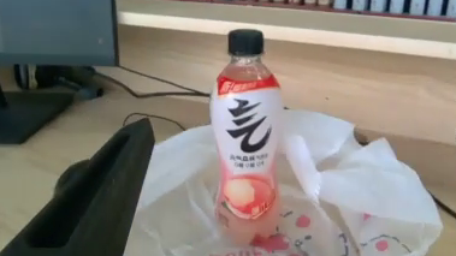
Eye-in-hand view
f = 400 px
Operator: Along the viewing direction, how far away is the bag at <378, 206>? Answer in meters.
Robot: around 0.356 m
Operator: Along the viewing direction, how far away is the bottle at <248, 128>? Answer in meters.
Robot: around 0.335 m
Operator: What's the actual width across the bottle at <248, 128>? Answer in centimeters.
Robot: around 5.6 cm
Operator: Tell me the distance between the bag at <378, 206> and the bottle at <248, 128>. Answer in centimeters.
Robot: around 13.7 cm
